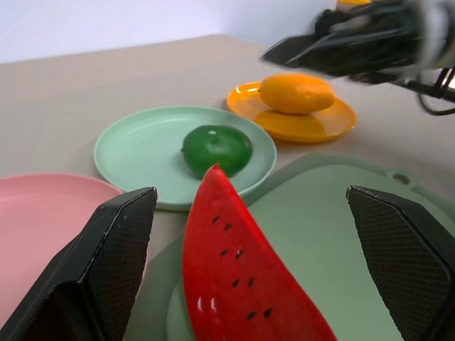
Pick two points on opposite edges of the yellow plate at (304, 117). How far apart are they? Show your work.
Physical span ≈ 18.5 cm
Endpoints: (227, 102), (353, 128)
Span in the image = sqrt((353 - 227)^2 + (128 - 102)^2) = 129 px
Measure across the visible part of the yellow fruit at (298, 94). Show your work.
Physical span ≈ 10.7 cm
Endpoints: (260, 94), (333, 94)
Span in the image = 333 - 260 = 73 px
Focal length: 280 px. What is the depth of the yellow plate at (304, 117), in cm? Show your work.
Distance = focal length * physical span / span in the image = 280 * 18.5 / 129 = 40.2 cm
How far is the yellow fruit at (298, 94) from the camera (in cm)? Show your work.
Distance = focal length * physical span / span in the image = 280 * 10.7 / 73 = 41.0 cm
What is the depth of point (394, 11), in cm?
20.1
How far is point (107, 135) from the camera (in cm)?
31.7
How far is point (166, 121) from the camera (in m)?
0.380
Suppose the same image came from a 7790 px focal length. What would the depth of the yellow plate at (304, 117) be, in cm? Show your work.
Distance = focal length * physical span / span in the image = 7790 * 18.5 / 129 = 1117.2 cm
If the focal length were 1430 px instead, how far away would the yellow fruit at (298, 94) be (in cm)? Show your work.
Distance = focal length * physical span / span in the image = 1430 * 10.7 / 73 = 209.6 cm
